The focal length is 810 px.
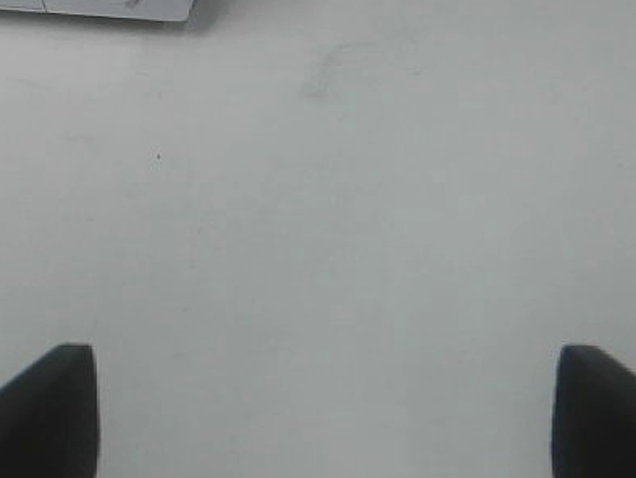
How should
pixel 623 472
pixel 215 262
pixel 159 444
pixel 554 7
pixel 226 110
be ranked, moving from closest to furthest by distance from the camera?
pixel 623 472 < pixel 159 444 < pixel 215 262 < pixel 226 110 < pixel 554 7

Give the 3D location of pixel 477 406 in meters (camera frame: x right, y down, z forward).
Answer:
(0.074, 0.077, 0.378)

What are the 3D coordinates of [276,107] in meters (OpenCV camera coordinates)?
(-0.025, -0.081, 0.490)

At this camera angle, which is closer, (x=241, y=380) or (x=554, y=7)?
(x=241, y=380)

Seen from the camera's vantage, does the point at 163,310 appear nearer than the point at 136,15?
Yes

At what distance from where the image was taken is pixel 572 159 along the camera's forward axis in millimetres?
469

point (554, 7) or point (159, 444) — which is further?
point (554, 7)

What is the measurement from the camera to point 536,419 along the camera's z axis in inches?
14.75

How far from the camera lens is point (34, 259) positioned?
426 mm

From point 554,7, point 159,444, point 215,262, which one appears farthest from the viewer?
point 554,7

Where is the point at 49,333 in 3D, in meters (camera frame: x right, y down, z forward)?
(-0.131, 0.046, 0.401)

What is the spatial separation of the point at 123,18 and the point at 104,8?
0.101ft

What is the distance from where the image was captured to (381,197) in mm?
450

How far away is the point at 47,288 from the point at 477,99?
0.27m

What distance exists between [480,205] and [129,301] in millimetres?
195

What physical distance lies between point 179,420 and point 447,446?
4.79 inches

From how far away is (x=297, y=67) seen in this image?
0.51 meters

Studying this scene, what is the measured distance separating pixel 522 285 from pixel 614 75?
18.2cm

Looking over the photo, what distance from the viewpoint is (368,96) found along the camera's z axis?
49.7 centimetres

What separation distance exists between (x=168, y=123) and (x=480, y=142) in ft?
0.61

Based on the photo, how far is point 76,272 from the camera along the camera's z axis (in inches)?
16.59

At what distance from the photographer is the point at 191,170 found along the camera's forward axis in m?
0.46

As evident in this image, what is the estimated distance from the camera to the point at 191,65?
51.2 centimetres
